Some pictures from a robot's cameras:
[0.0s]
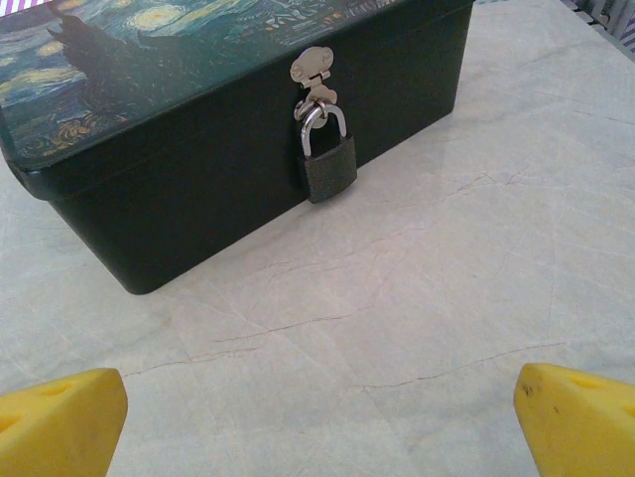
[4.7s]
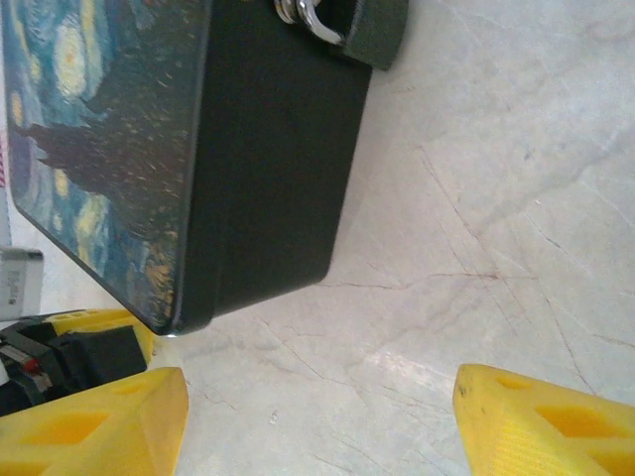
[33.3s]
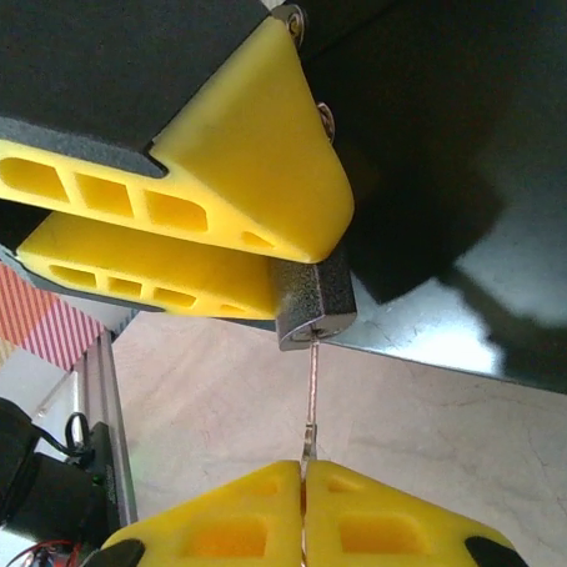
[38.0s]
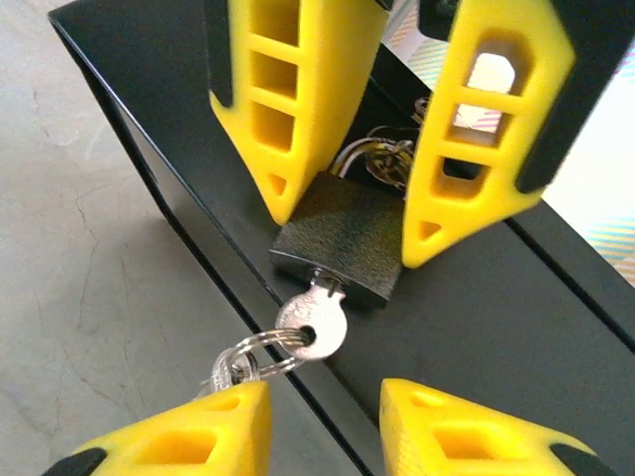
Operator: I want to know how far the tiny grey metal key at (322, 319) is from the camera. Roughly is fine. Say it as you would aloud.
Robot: four inches
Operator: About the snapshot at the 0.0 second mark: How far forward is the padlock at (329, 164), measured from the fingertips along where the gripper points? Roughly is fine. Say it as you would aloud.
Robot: five inches
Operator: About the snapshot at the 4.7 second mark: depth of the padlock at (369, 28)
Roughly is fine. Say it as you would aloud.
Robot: five inches
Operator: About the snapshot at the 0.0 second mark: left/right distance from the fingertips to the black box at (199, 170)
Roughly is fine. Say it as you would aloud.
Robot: two inches left
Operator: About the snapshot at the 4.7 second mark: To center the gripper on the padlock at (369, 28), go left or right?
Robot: right
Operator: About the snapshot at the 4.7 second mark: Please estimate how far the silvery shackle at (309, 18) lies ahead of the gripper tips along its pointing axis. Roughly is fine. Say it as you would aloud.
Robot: three inches
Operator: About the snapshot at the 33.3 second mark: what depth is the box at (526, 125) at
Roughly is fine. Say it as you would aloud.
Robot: three inches
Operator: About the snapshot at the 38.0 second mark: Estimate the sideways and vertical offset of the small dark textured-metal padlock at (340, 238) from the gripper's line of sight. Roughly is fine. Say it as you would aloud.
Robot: zero inches right, one inch up
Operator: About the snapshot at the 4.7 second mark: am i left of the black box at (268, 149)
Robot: no
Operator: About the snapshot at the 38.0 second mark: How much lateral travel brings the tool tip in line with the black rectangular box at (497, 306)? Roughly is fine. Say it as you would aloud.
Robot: two inches right
